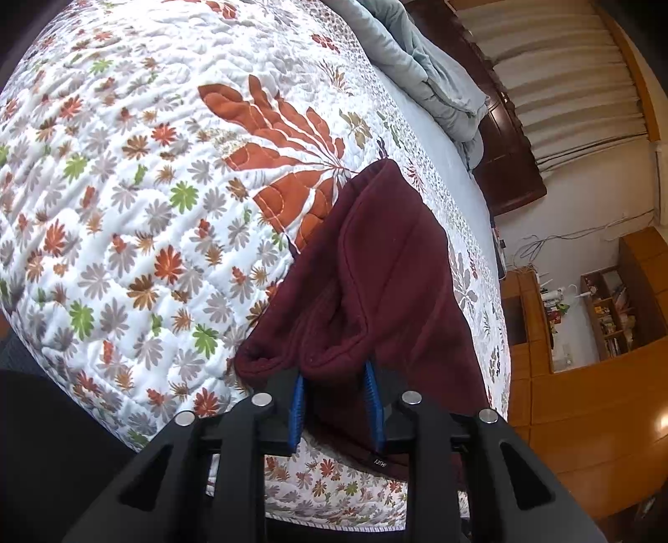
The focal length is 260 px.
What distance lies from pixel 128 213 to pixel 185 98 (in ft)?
0.239

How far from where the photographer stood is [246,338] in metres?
0.115

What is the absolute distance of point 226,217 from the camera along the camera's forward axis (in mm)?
110

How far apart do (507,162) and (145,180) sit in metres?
2.135

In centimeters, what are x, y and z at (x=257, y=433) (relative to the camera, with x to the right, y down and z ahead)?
(-2.2, 4.3, 6.4)

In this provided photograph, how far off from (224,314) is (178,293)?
2.3cm

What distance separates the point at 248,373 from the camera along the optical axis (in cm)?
10.7

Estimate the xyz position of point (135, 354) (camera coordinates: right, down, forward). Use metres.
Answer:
(-0.078, 0.027, 0.076)

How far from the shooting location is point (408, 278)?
0.167 meters

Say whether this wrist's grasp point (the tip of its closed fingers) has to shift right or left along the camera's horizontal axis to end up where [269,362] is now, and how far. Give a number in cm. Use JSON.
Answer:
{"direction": "left", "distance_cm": 2.9}

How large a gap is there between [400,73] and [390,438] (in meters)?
0.957

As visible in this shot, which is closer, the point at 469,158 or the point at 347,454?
the point at 347,454

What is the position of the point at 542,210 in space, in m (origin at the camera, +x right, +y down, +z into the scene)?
(1.840, -0.653, 1.634)

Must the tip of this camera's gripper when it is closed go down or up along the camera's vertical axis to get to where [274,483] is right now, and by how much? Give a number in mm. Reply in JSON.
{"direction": "down", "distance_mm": 79}

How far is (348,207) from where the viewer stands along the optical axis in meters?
0.163

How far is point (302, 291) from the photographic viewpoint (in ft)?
0.439

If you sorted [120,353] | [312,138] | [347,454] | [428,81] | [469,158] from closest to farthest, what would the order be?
[120,353] < [347,454] < [312,138] < [428,81] < [469,158]

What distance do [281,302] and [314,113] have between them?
0.189 meters

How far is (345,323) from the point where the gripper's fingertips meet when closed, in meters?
0.018

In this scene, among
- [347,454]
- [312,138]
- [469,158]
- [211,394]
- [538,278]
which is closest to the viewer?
[211,394]

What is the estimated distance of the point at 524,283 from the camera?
195.6cm

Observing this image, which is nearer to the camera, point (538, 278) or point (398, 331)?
point (398, 331)

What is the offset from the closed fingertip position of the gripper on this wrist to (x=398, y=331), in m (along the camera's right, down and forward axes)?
(0.042, -0.005, 0.029)

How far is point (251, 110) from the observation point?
0.433 feet

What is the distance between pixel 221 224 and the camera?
10.8 cm

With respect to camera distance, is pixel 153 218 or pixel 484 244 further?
pixel 484 244

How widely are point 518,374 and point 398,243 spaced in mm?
1980
